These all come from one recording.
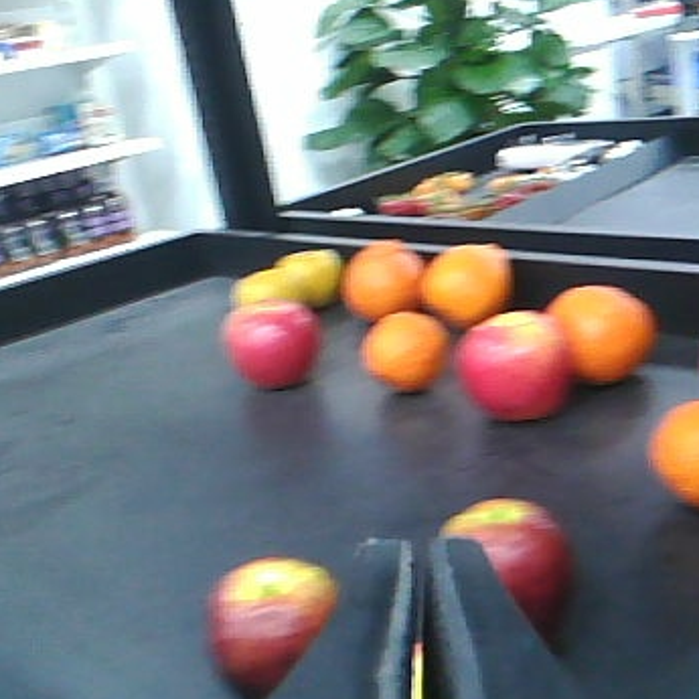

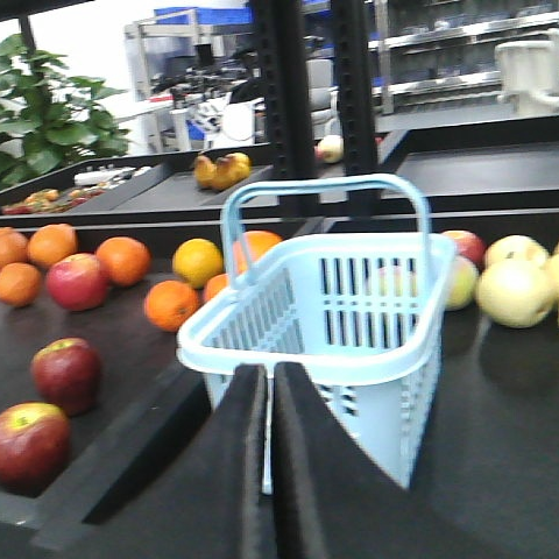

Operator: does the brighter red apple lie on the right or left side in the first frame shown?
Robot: Right.
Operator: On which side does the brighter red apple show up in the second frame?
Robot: Left.
